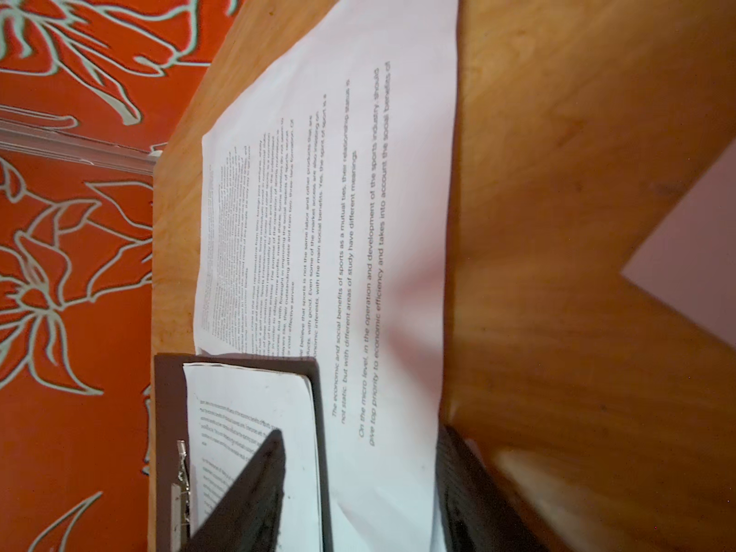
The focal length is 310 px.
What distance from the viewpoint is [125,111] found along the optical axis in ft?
1.454

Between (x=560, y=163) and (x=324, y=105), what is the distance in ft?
0.381

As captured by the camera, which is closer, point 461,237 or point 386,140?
point 461,237

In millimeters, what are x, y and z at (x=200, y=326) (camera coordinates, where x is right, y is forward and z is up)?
(-170, 314, -48)

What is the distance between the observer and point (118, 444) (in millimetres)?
570

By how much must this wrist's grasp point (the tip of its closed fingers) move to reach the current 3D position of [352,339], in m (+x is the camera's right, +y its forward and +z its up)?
(-0.005, 0.039, 0.022)

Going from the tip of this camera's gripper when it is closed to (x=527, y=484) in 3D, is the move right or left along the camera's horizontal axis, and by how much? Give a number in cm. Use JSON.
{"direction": "right", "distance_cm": 4.3}

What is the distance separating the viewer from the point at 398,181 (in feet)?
0.378

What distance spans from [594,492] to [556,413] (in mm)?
16

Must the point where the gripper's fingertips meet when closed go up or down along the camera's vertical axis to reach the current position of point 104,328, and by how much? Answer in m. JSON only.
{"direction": "down", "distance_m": 0.041}

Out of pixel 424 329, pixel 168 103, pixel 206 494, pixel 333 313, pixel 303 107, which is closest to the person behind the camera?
pixel 424 329

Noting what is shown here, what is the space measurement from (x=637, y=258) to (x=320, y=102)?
14.4 centimetres

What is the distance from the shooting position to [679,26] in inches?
2.37

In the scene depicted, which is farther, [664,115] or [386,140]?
[386,140]

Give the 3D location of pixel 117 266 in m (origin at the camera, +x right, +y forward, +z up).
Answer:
(-0.468, 0.573, 0.018)

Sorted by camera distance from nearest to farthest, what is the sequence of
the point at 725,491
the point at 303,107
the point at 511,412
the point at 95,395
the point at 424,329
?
the point at 725,491
the point at 511,412
the point at 424,329
the point at 303,107
the point at 95,395

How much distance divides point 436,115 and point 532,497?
107 millimetres

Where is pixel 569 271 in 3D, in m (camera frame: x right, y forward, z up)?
(0.048, 0.074, 0.001)

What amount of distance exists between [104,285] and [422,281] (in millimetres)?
675

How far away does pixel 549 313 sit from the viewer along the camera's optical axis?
78 millimetres

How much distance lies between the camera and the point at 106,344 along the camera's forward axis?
22.10 inches

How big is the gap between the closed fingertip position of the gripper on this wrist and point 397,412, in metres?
0.023

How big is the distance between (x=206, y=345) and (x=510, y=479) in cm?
28.8

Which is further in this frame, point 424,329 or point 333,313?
point 333,313

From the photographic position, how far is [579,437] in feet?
0.240

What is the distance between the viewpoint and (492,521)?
0.205 ft

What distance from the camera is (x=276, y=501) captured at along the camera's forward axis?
85mm
